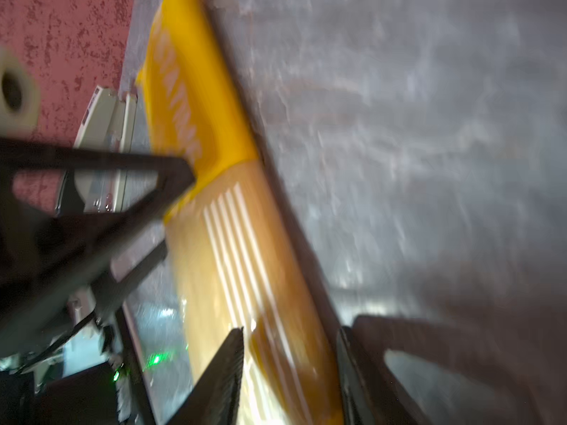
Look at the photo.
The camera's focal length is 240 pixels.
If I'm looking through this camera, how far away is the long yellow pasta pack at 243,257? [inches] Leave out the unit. 4.3
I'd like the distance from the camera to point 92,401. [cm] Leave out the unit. 22.4
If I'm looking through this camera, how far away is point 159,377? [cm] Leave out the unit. 22.3
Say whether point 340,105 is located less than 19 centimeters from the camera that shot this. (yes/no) Yes.
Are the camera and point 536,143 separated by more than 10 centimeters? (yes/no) No.
